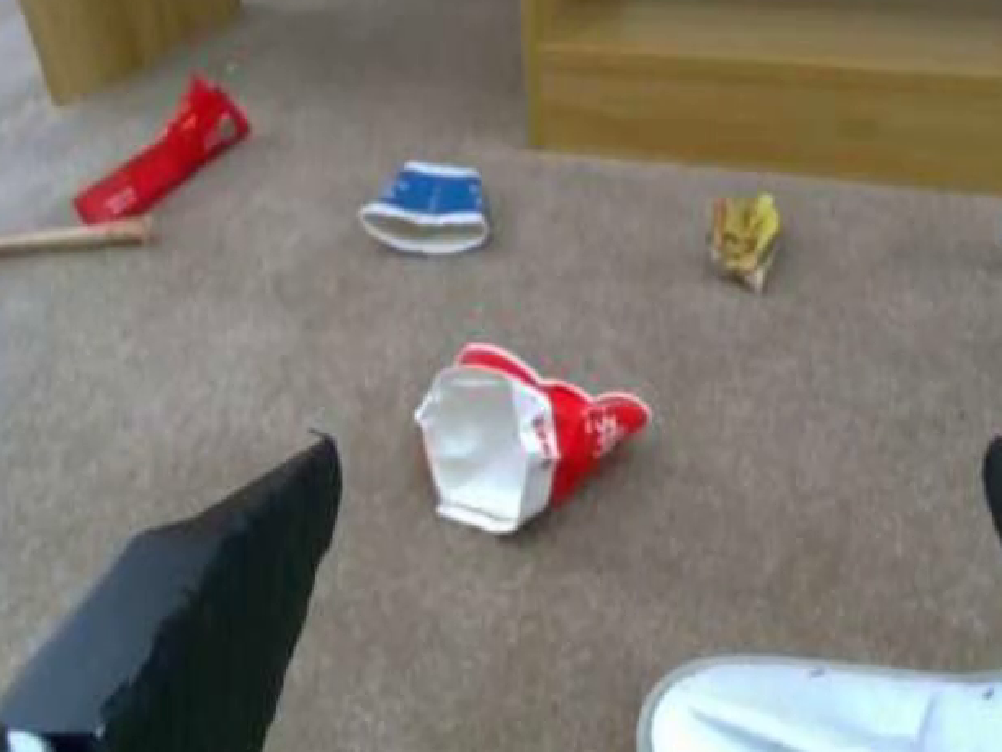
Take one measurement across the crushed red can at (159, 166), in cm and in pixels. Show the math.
True size ≈ 20.5 cm
Edges: (105, 221), (230, 96)
Size in pixels = sqrt((230 - 105)^2 + (221 - 96)^2) = 177 px
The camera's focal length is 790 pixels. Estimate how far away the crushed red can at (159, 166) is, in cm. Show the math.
Distance from the camera = focal length * true size / size in pixels = 790 * 20.5 / 177 = 91.5 cm
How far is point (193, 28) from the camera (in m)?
1.243
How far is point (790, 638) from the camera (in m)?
0.448
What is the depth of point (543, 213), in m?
0.795
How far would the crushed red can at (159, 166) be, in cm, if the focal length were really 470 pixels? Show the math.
Distance from the camera = focal length * true size / size in pixels = 470 * 20.5 / 177 = 54.4 cm
